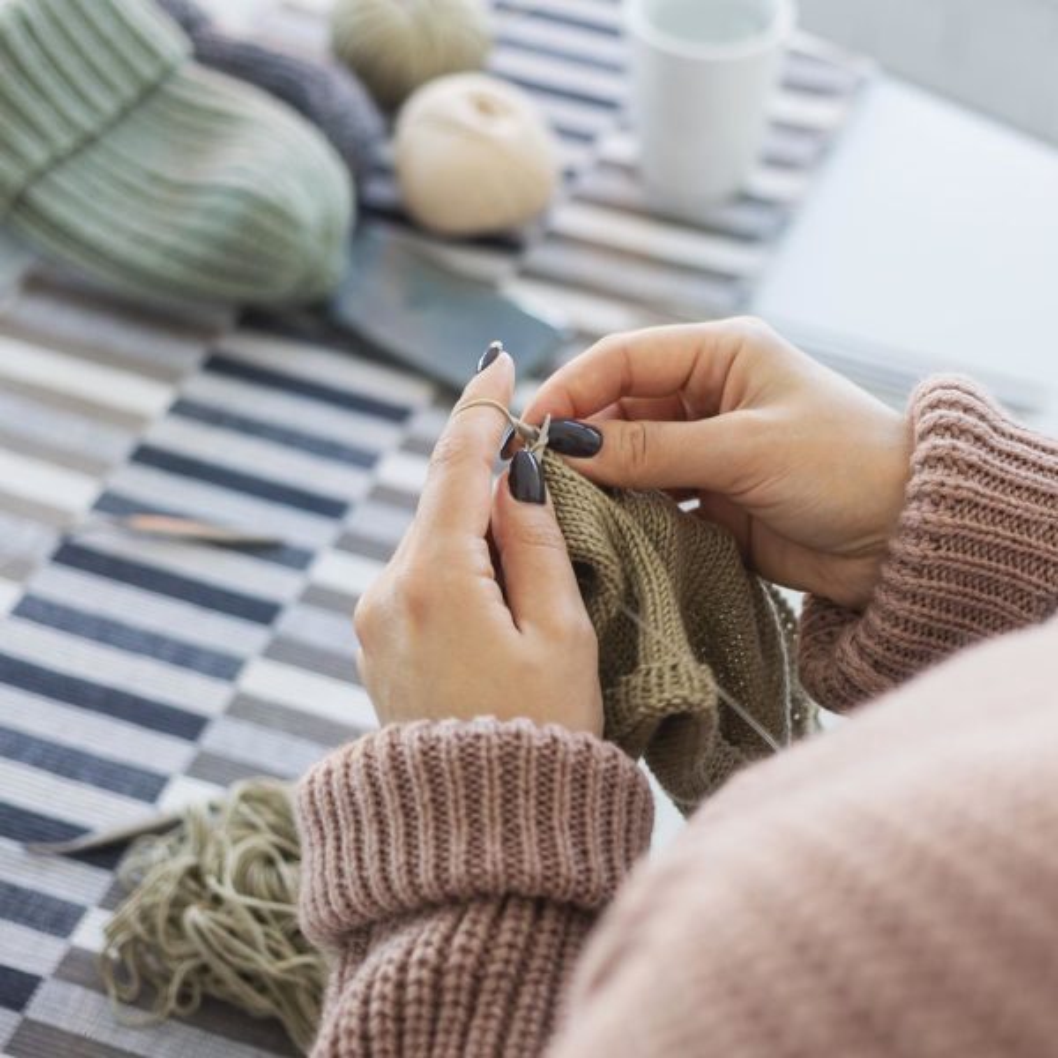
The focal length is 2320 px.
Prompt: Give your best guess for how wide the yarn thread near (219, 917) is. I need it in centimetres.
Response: 8.7

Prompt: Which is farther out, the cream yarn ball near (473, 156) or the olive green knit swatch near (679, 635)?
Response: cream yarn ball

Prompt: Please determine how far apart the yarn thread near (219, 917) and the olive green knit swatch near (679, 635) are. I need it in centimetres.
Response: 25.1

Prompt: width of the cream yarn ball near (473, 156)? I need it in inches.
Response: 3.3

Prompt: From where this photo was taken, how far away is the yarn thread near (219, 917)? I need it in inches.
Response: 34.1

